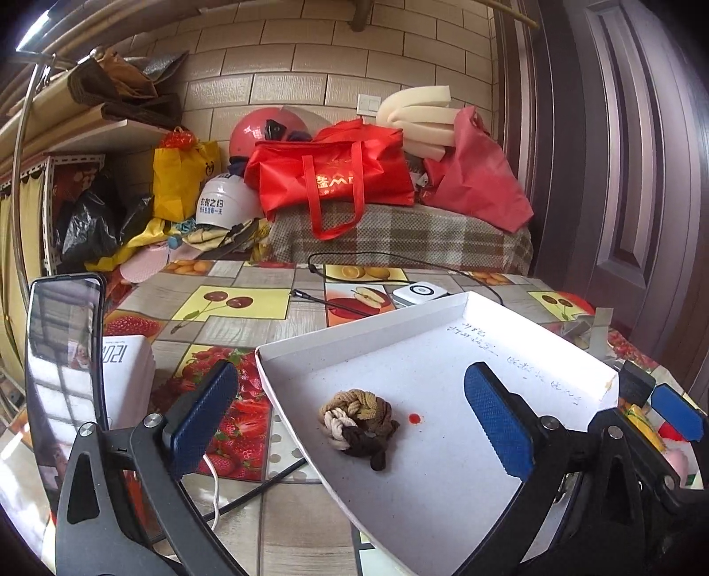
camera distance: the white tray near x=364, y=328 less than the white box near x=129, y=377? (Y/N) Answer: N.
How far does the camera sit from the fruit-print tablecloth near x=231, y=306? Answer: 0.355 m.
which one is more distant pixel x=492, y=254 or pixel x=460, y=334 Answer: Pixel x=492, y=254.
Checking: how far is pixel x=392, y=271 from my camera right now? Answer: 0.545 m.
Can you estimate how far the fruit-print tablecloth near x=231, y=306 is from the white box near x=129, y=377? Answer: 0.211 m.
